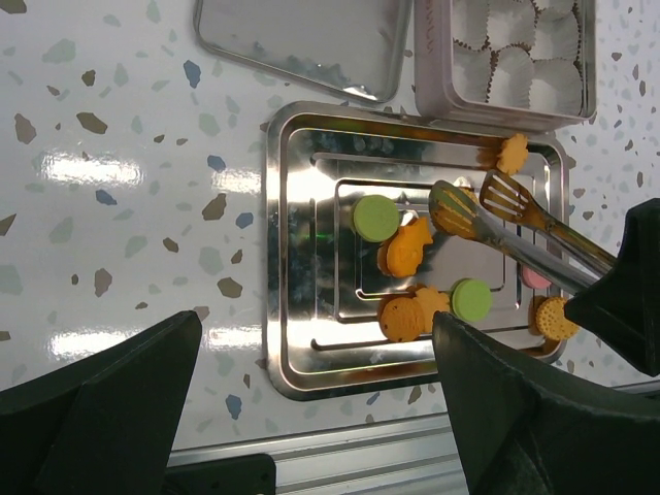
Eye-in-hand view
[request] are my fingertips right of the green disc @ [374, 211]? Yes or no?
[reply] No.
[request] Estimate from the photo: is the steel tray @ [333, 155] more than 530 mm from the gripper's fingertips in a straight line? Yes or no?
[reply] No.
